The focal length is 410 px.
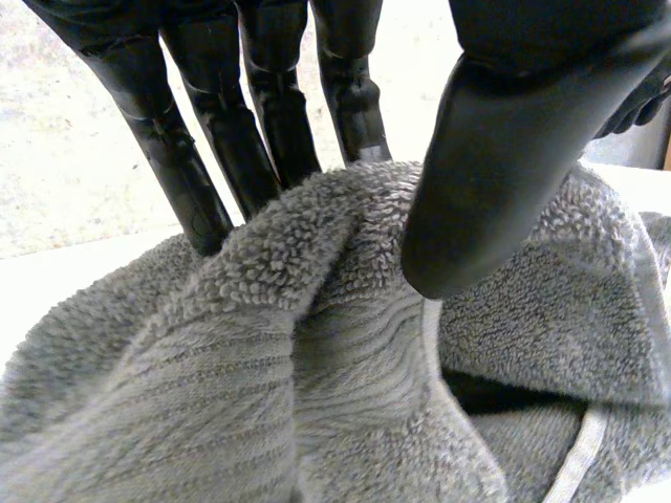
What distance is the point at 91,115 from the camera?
56.1cm

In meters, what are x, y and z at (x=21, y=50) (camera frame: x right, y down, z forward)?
(-0.393, -0.255, 0.510)

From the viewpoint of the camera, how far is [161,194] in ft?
2.068

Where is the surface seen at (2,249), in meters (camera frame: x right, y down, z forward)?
(-0.456, -0.007, 0.557)

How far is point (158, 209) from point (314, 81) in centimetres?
32.8

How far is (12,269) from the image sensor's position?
1.697ft

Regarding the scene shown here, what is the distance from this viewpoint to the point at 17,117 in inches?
20.74

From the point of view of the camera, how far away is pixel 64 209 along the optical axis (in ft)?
1.894

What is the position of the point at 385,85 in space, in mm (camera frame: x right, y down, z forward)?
(89, -311, 751)

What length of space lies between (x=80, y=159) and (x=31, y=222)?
0.109 m

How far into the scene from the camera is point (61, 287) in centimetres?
45.2

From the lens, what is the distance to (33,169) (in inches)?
21.62

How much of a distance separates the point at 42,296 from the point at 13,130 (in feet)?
0.815

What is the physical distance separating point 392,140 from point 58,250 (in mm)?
586

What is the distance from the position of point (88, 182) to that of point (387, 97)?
0.517m

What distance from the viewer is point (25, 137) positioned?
53.6 centimetres

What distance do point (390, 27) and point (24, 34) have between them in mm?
543

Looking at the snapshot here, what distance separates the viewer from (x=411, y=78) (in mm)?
772
